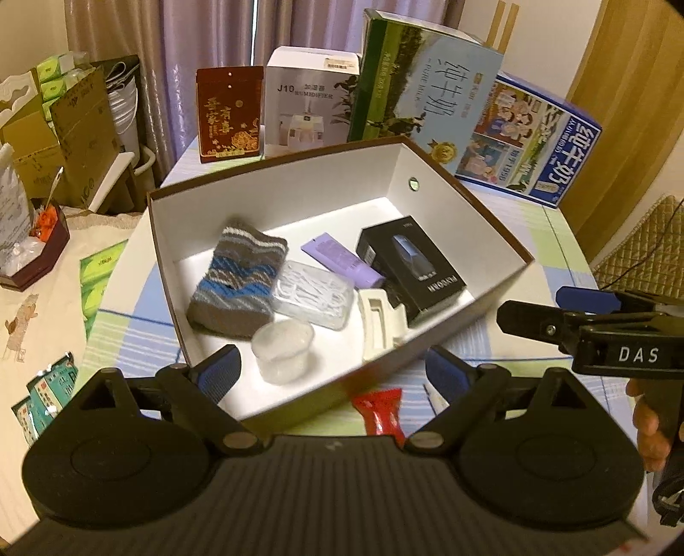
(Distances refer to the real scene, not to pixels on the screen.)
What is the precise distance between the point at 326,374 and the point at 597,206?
3.019 feet

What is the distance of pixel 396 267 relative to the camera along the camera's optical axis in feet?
1.18

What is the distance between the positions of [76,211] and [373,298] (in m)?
0.97

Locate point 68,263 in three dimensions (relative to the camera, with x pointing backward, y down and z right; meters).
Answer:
(-0.642, -0.021, -0.721)

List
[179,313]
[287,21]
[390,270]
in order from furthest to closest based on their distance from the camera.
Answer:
1. [287,21]
2. [390,270]
3. [179,313]

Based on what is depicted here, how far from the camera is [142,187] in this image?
127.2 cm

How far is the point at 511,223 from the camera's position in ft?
1.71

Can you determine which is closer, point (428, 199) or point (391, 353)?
point (391, 353)

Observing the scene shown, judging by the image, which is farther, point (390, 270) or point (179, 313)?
point (390, 270)

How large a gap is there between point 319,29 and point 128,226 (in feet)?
3.41

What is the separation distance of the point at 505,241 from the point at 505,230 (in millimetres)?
13

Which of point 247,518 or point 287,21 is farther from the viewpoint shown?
point 287,21

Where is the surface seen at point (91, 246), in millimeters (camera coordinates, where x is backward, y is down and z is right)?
(-682, -68, -660)

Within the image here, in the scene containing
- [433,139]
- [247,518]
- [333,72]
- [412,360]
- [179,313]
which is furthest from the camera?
[433,139]

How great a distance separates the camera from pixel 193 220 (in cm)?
33.9

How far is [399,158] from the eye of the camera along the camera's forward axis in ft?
1.43

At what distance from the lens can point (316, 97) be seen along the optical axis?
0.42m

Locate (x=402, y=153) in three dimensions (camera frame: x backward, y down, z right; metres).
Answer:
(-0.429, -0.169, 0.099)

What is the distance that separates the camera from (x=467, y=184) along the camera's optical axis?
57.2 centimetres

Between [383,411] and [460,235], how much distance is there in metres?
0.24

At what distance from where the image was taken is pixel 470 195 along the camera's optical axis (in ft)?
1.15

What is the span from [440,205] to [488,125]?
230 mm

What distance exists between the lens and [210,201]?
13.15 inches
